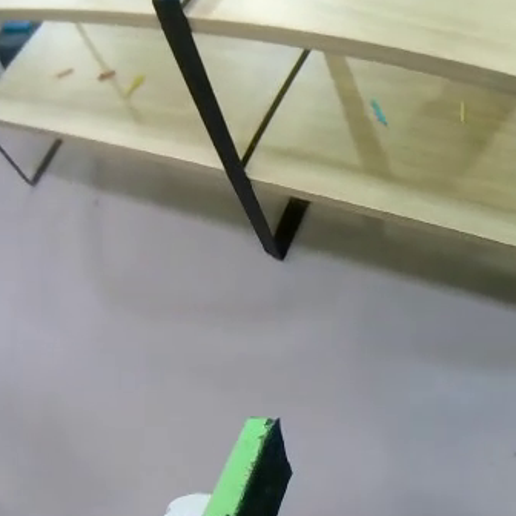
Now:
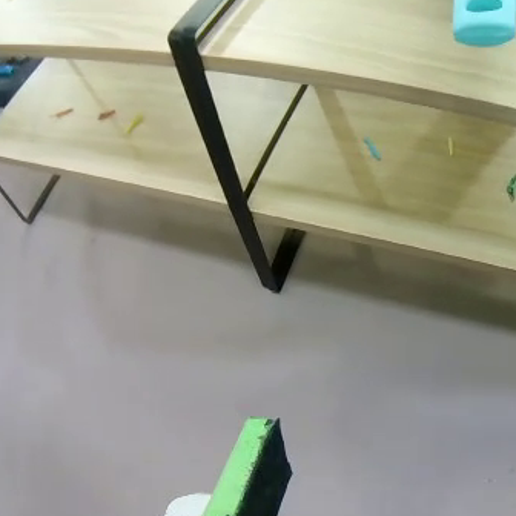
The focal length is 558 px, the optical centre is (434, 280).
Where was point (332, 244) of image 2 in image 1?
[338, 212]
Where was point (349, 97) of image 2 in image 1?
[357, 58]
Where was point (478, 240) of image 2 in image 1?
[487, 214]
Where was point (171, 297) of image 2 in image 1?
[172, 262]
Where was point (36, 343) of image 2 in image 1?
[36, 307]
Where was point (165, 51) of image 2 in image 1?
[150, 13]
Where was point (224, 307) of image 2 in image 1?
[226, 274]
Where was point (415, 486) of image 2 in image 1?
[414, 465]
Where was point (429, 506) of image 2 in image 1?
[427, 487]
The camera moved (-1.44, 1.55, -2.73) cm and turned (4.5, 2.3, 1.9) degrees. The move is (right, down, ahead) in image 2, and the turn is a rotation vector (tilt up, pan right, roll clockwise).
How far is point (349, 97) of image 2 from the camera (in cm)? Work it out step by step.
Same point in image 1: (357, 58)
Lens distortion: too large to triangulate
Estimated depth ~ 56.3 cm
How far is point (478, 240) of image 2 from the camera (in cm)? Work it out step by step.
Same point in image 1: (487, 214)
Lens distortion: small
Without the rotation = (487, 214) rotated by (-4.5, -2.3, -1.9) degrees = (463, 257)
Parallax in y = 257 - 240 = 17 px
Pixels from centre = 257 - 280 = -23 px
Depth = (focal length * move down - pixels from centre * move ahead) / parallax = (558 * 1.55 - (-23) * (-2.73)) / 17 = (864.9 - 62.79) / 17 = 802.11 / 17 = 47.2 cm
